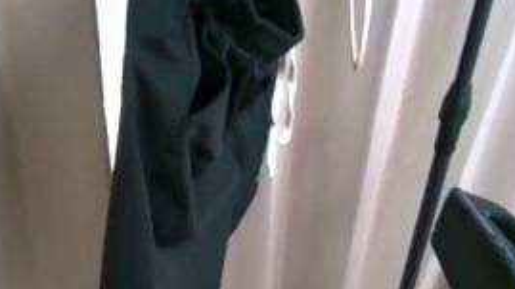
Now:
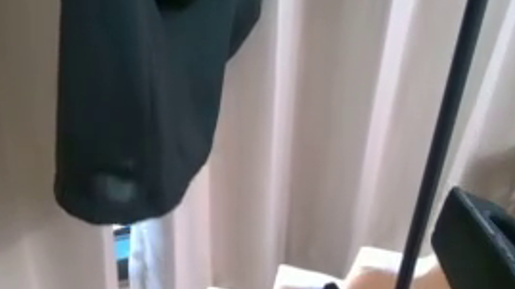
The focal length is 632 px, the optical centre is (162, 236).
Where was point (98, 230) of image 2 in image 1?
out of view
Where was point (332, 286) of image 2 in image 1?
out of view
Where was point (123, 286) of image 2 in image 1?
out of view
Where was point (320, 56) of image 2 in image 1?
[309, 202]
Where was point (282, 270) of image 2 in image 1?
out of view
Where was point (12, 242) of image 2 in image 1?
out of view
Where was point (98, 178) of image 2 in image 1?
out of view
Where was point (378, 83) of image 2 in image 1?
[358, 225]
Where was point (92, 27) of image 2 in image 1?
out of view
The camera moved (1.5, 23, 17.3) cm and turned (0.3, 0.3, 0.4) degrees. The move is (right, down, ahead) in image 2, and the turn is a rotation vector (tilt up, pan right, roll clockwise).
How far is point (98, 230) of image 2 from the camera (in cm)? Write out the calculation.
Match in image 1: out of view, so can't triangulate
Depth ≈ 102.9 cm
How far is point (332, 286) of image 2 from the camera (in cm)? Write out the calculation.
Match in image 1: out of view, so can't triangulate
Depth ≈ 127.2 cm
